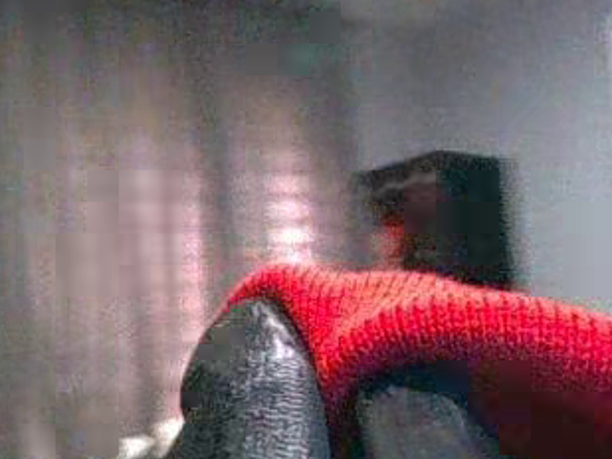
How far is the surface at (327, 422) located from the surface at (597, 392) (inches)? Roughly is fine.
1 in
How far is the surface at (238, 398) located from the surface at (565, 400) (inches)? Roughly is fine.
1 in
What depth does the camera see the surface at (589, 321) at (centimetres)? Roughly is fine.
7 cm
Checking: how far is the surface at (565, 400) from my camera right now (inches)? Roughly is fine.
3 in
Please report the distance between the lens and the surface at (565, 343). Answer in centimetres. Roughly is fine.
7 cm
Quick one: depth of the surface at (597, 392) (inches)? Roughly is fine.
3 in
